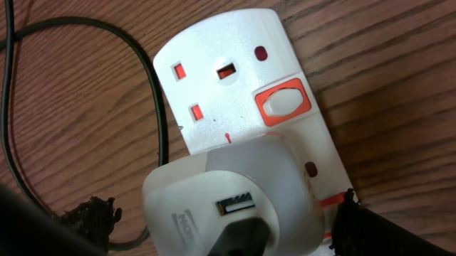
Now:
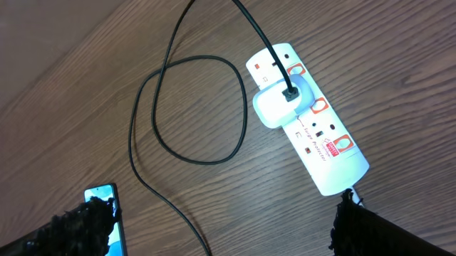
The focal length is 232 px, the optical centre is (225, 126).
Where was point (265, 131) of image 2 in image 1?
hidden
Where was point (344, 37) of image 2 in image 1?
[451, 3]
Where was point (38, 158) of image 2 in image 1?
out of view
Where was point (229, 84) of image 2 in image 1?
[135, 94]
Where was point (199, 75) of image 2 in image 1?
[80, 63]
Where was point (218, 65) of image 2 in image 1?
[114, 46]
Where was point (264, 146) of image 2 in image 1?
hidden
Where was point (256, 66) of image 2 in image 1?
[178, 71]
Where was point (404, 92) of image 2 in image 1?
out of view
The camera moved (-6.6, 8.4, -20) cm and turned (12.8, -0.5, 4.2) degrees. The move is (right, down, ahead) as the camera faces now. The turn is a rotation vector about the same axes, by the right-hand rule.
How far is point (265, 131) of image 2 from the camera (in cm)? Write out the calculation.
Same point in image 1: hidden, so can't triangulate
Estimated depth ≈ 33.4 cm
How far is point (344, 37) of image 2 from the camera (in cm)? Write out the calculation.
Same point in image 1: (451, 3)
Lens distortion: small
Without the rotation = (451, 3) rotated by (-12.8, 0.5, -4.2) degrees = (427, 48)
Shift in x = 427 - 344 = 83 px
Pixels from centre = 427 - 225 = 202 px
Depth = (focal length · move right - pixels from centre · move ahead) / shift = (232 · (-6.6) - 202 · (-20)) / 83 = (-1531.2 - (-4040)) / 83 = 2508.8 / 83 = 30.2 cm
